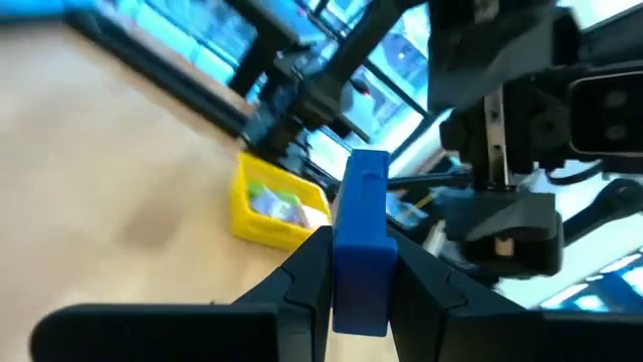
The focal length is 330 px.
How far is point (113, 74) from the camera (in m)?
0.476
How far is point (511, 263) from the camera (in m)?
0.222
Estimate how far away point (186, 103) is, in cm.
54.8
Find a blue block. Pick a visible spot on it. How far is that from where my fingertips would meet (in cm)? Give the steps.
Where the fingertips would meet: at (354, 241), depth ≈ 11.0 cm
Blue block: at (365, 250), depth ≈ 8.6 cm
Forward = object depth - fingertip depth = 8.6 - 11.0 = -2.4 cm
Right of the fingertips ≈ 0.1 cm
Down from the fingertips ≈ -0.1 cm
Straight-line distance = √(forward² + right² + down²) = √((-2.4)² + 0.1² + (-0.1)²) = 2.4 cm
